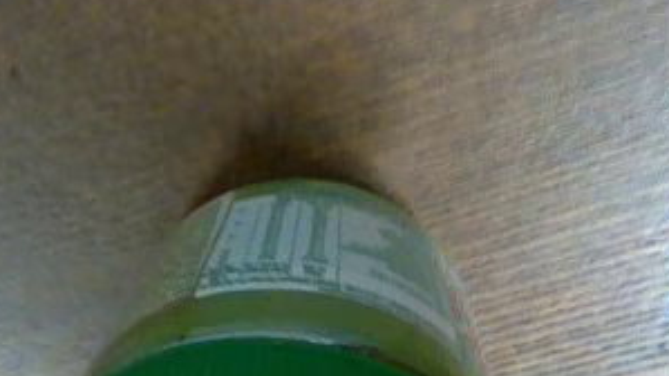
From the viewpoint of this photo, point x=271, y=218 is 11.4 cm away.
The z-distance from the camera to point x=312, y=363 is 7.9 cm.
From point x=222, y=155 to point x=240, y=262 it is 4.8 cm.
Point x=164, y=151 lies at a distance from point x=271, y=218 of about 4.0 cm.
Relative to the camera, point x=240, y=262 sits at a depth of 9.9 cm.
